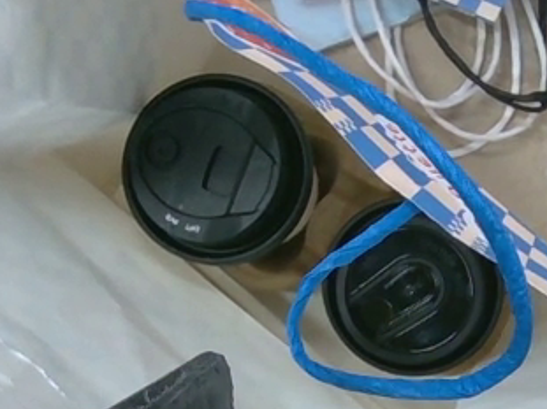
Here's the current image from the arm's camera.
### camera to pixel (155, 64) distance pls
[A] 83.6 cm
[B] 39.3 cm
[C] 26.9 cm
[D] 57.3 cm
B

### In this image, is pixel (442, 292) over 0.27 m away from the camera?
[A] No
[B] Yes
B

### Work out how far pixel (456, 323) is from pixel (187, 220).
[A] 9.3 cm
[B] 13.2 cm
B

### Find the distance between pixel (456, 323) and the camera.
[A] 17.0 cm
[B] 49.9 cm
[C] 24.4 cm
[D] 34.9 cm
D

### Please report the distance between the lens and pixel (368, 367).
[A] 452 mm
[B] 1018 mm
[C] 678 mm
A

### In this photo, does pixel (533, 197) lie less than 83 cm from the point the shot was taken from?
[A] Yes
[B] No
A

